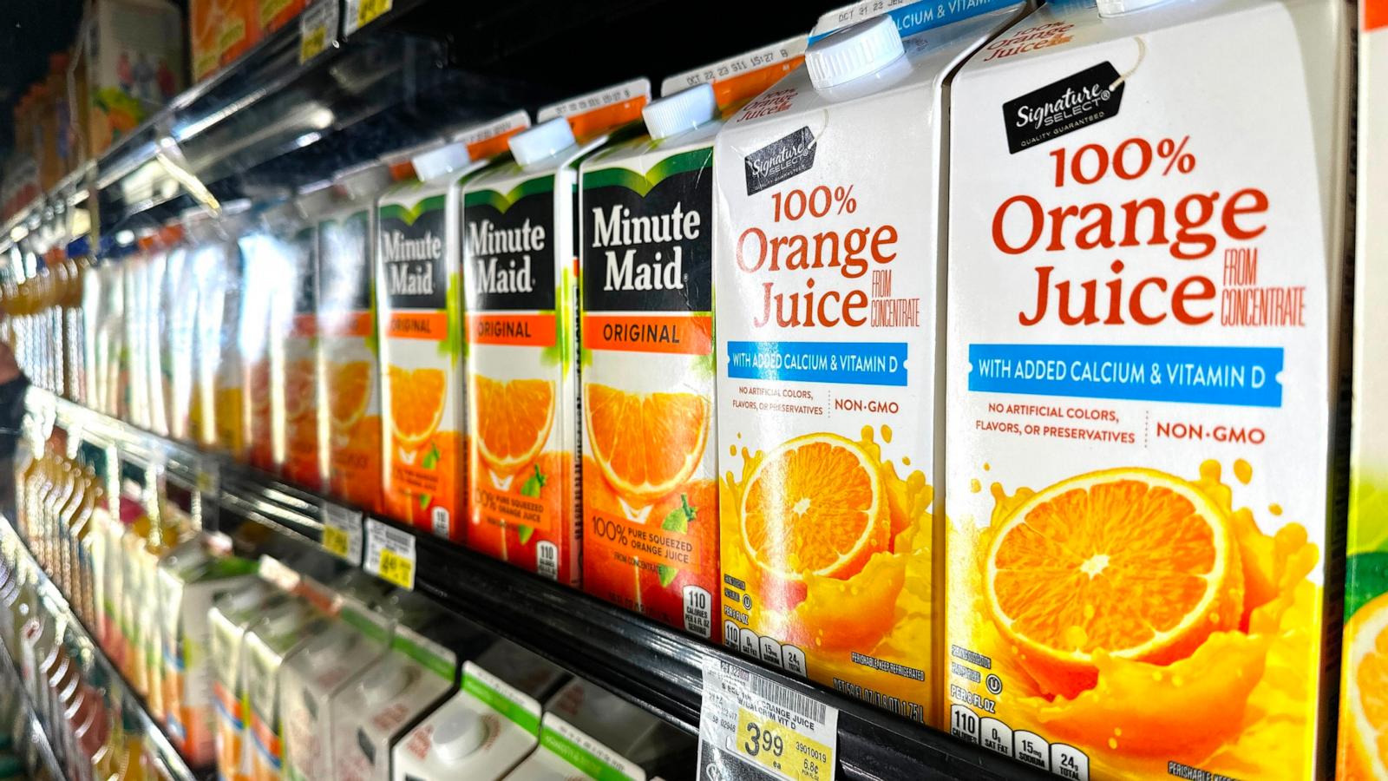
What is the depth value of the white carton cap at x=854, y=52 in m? 0.33 m
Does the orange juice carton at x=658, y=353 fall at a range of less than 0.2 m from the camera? No
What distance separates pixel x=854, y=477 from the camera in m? 0.35 m
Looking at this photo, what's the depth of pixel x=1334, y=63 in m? 0.25 m
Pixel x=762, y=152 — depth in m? 0.37 m
